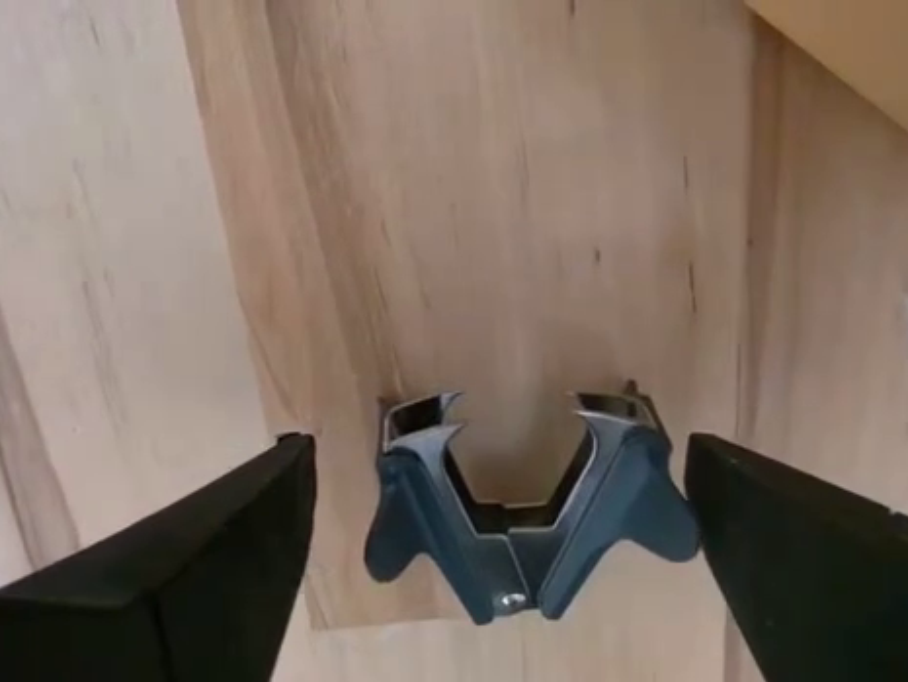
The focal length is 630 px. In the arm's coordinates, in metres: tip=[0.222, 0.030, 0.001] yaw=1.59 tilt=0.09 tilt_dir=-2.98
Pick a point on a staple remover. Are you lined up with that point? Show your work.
Staple remover: at (518, 512)
Going straight down, the gripper lands at: (503, 431)
Offset right in the picture ≈ 0.002 m
Offset up in the picture ≈ -0.011 m
Picture right, in the arm's axes = (cos(yaw), sin(yaw)) = (cos(1.59), sin(1.59)) = (-0.019, 1.000)
Picture up, in the arm's axes = (-sin(yaw), cos(yaw)) = (-1.000, -0.019)
Move = offset right × picture right + offset up × picture up = 0.002 × (-0.019, 1.000) + (-0.011) × (-1.000, -0.019) = (0.011, 0.002) m
Target = tip + move = (0.222, 0.030) + (0.011, 0.002) = (0.233, 0.032) m
Distance to move = √(0.011² + 0.002²) = 0.011 m
Lined up (within 0.02 m)? 0.011 < 0.02, so yes
